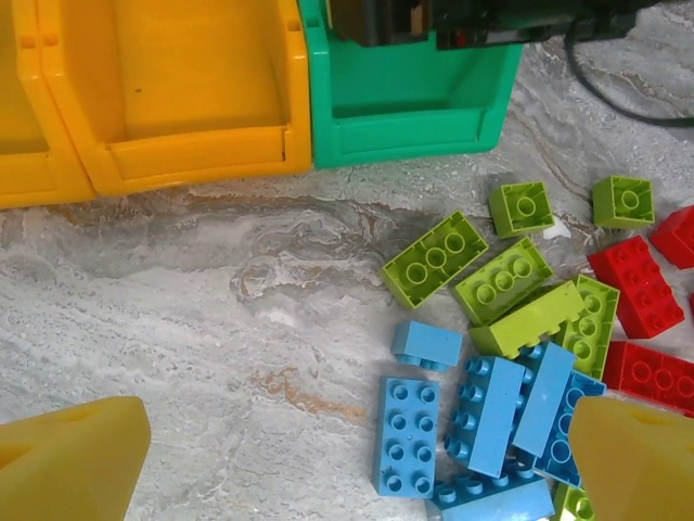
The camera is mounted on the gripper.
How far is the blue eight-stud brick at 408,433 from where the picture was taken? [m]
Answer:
0.240 m.
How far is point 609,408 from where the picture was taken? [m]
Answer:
0.081 m.
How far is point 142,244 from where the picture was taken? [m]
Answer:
0.259 m.
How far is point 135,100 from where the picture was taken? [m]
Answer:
0.271 m.
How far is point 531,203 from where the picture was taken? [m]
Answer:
0.280 m.
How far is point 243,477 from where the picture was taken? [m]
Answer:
0.241 m.
